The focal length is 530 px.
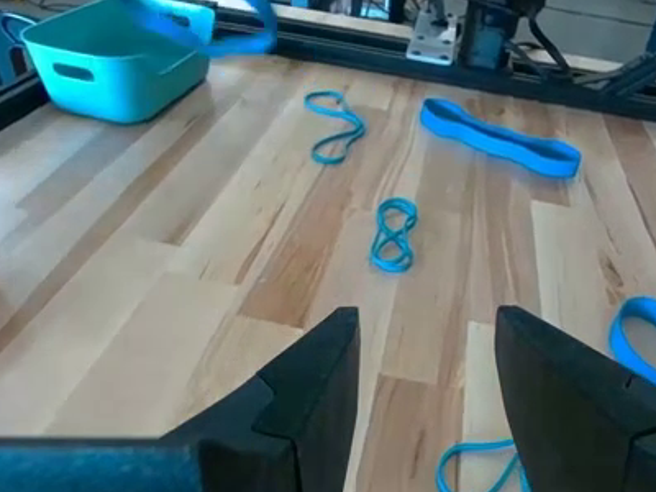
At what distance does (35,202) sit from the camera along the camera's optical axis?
1.186ft

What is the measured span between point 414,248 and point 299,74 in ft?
0.946

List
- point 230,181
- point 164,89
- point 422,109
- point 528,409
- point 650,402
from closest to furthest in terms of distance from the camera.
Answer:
1. point 650,402
2. point 528,409
3. point 230,181
4. point 164,89
5. point 422,109

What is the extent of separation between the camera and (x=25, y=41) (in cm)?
41.4

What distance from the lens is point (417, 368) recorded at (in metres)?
0.270

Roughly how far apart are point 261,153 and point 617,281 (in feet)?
0.906

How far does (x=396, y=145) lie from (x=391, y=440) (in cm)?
27.7

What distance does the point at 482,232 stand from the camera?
14.24 inches

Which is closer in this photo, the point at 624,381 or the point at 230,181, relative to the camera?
the point at 624,381

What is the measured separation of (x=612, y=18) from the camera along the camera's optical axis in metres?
3.175

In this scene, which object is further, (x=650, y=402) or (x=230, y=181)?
(x=230, y=181)

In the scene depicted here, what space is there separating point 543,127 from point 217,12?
39.6cm

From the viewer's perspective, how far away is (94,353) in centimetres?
27.0

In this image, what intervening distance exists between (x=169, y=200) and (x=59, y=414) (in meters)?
0.164

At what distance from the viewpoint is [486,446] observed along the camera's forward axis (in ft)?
0.770

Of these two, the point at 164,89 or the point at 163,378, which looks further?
the point at 164,89

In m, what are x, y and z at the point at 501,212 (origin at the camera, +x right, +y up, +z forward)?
(0.128, 0.025, 0.381)

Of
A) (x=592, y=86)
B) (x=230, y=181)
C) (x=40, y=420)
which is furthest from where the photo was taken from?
(x=592, y=86)

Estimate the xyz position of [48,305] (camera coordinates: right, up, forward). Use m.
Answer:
(-0.144, -0.031, 0.293)

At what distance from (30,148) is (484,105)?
0.399m

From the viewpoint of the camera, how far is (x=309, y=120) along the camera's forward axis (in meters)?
0.477

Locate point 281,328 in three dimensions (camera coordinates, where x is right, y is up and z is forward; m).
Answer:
(-0.024, -0.044, 0.287)

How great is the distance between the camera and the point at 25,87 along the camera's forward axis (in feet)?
1.470
